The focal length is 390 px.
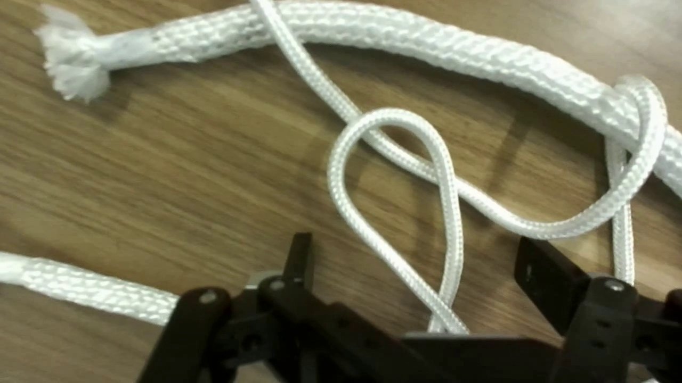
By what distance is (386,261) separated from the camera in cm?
16.0

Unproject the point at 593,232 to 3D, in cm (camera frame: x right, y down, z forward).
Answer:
(10.5, 1.6, 16.4)

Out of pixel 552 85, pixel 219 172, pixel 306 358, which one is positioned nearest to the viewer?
pixel 306 358

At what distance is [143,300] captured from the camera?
16.1 centimetres

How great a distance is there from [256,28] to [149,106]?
53 millimetres

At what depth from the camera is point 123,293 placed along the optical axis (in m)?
0.161

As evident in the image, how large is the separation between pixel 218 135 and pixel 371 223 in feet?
0.230

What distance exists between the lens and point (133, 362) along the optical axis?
0.181m

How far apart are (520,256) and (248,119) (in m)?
0.122

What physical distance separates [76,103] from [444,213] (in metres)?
0.147

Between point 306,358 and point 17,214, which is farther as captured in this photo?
point 17,214

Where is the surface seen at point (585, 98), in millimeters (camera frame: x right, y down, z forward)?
(80, -31, 129)

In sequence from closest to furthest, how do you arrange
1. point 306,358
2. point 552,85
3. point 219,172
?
point 306,358 < point 552,85 < point 219,172

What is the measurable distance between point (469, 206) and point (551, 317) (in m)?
0.049

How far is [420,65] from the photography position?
144 millimetres

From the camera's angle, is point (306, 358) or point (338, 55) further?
point (338, 55)

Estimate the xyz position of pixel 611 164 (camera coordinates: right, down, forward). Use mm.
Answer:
(104, -11, 150)

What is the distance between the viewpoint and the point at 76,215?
0.160 m

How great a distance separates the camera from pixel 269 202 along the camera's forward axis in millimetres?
159

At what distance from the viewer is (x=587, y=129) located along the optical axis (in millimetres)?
151

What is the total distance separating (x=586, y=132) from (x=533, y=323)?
86 millimetres

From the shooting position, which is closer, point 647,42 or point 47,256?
point 647,42

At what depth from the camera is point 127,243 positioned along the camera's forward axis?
0.164 meters
